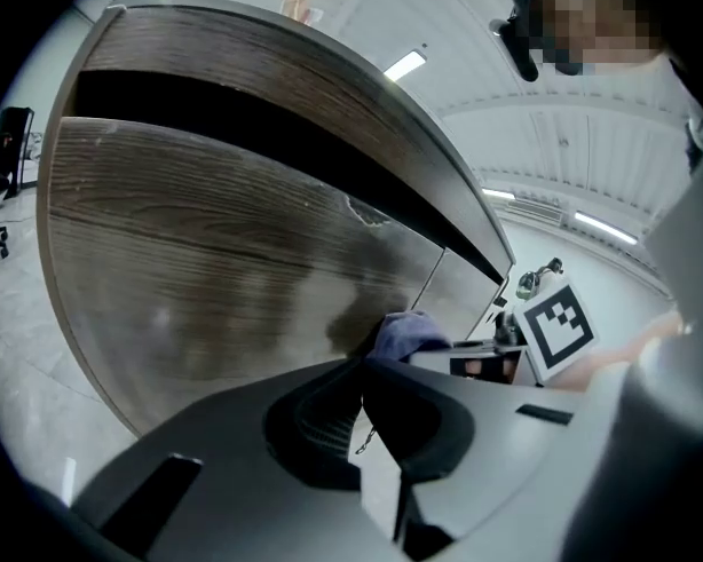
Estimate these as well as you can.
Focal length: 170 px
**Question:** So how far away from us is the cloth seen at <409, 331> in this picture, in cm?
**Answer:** 17.0 centimetres

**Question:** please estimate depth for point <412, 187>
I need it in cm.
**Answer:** 13.0 centimetres

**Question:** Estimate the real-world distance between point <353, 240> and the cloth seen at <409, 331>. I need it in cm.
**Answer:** 10.8 centimetres

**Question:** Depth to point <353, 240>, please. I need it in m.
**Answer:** 0.134 metres

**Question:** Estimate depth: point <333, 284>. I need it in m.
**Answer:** 0.145 metres

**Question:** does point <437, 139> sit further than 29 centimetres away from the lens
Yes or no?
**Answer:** no

